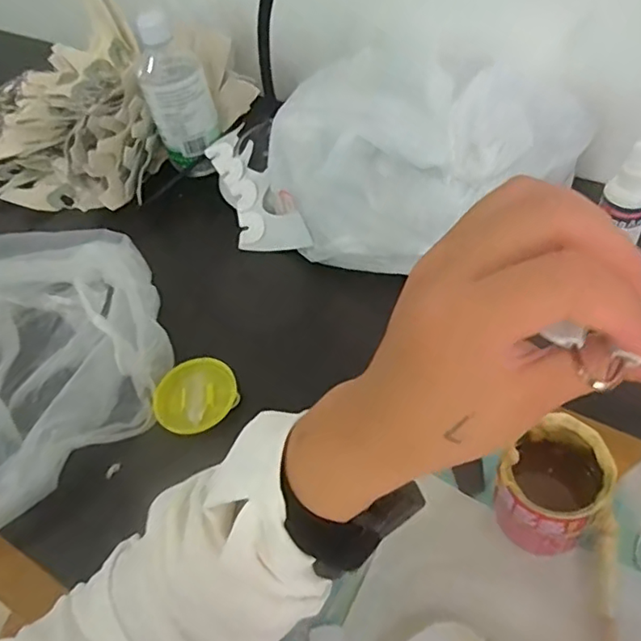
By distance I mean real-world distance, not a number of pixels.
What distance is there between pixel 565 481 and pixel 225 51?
0.547m

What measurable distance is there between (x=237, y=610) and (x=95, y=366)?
26.3 centimetres

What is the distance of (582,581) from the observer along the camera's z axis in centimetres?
36.5

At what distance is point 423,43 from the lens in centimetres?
56.6

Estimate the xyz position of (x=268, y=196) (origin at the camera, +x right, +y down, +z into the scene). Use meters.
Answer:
(-0.053, -0.132, 0.595)

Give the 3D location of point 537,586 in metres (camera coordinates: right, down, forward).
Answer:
(0.142, 0.171, 0.375)

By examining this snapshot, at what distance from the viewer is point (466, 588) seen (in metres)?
0.377

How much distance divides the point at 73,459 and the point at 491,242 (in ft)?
1.284

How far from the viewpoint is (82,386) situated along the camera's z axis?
46.7cm

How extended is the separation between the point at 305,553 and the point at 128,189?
497 mm

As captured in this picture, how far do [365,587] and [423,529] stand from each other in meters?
0.052

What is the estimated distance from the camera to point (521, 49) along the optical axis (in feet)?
1.769

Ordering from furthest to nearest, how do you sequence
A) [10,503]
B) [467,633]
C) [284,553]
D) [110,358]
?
[110,358] → [10,503] → [467,633] → [284,553]

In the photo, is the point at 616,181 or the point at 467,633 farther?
the point at 616,181

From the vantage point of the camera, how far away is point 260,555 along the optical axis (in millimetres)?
258

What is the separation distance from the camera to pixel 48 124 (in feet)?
2.208

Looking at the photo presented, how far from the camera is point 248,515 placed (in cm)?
25.7

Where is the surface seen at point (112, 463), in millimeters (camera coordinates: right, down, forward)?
(-161, 110, 469)

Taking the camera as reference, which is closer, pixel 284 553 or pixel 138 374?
pixel 284 553

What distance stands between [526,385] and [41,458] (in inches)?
14.85

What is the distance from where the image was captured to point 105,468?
1.532ft

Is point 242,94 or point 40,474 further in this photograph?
point 242,94

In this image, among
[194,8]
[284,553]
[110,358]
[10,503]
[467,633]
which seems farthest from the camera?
[194,8]
